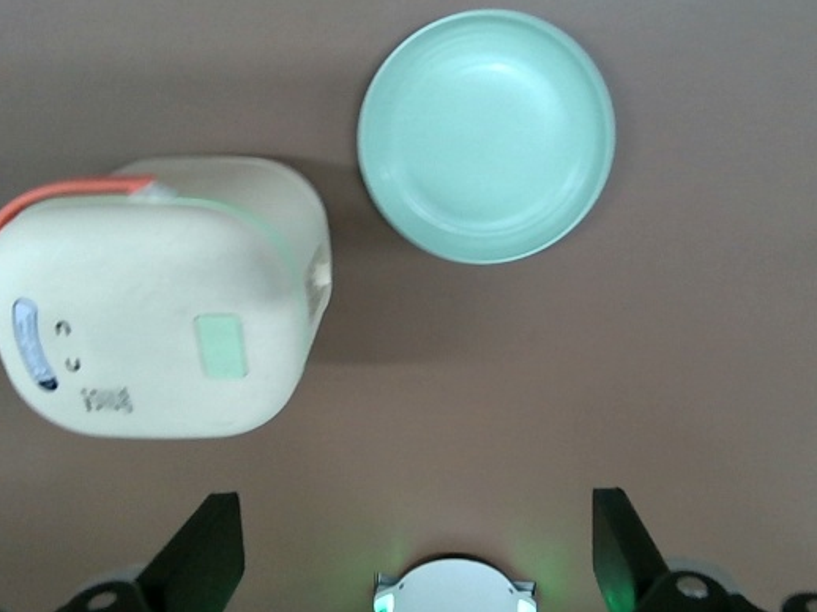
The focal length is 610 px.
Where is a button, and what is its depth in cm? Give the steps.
Pixel: (224, 346)
Endpoints: (197, 349), (243, 344)
Size in the image = √((243 - 197)² + (349 - 344)²) = 46 px
Real size ≈ 2.8 cm
Distance from the camera = focal length · real size / size in the image = 610 · 2.8 / 46 = 37.1 cm
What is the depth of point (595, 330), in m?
0.572
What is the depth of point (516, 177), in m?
0.511
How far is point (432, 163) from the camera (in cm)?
50.6
